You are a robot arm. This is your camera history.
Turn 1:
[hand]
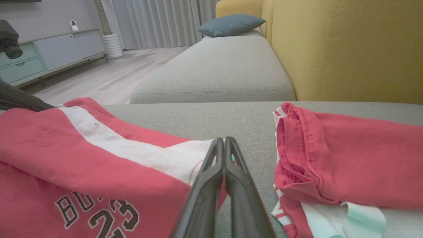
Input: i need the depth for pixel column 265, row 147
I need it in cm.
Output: 23.0 centimeters
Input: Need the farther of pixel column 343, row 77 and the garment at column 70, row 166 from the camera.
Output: Pixel column 343, row 77
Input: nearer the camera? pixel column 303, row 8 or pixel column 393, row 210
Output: Pixel column 393, row 210
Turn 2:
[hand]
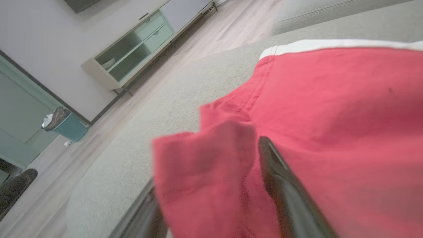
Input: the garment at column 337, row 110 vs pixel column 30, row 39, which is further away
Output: Pixel column 30, row 39
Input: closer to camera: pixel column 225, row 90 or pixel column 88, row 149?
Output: Pixel column 225, row 90
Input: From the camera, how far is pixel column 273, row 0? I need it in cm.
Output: 183.3 centimeters
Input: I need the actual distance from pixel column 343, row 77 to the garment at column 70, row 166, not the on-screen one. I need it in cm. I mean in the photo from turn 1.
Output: 52.7 centimeters
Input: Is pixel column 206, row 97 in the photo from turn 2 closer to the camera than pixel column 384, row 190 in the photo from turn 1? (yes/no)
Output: No
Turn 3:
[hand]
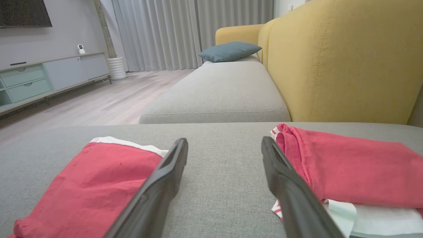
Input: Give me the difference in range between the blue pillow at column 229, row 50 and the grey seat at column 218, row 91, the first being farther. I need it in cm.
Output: 93.6 centimeters
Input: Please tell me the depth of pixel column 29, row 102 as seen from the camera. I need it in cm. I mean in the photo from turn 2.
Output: 187.8 centimeters
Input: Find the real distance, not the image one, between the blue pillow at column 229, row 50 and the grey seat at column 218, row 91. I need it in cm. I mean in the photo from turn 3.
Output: 107.2 centimeters
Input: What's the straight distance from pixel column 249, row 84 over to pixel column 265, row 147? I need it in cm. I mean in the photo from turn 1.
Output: 36.2 centimeters
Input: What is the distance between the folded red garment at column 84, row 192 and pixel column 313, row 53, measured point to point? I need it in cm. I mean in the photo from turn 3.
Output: 55.8 centimeters
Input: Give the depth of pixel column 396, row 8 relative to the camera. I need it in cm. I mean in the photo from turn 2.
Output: 20.7 centimeters
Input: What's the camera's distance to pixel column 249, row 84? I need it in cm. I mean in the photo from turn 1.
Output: 55.9 centimeters
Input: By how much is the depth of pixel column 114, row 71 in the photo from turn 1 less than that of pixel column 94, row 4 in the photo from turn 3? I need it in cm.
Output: 69.0 centimeters
